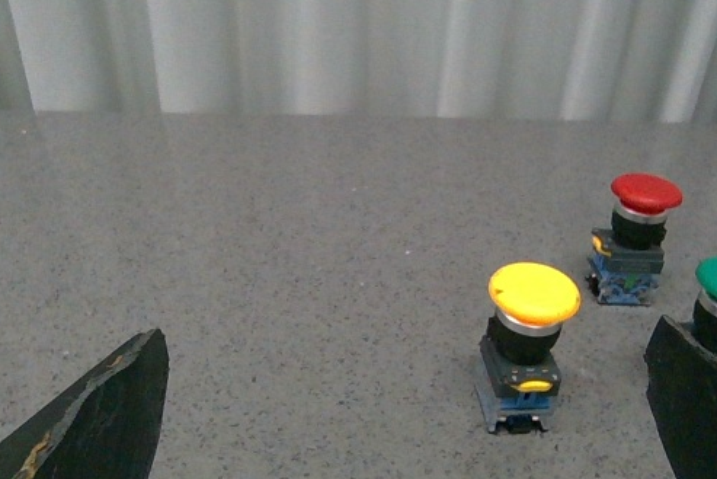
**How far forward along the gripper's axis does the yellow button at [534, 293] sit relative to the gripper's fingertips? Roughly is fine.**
5in

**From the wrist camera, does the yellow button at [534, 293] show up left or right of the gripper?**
right

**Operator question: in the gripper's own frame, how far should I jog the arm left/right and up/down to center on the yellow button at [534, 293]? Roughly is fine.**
right: 3in, down: 3in

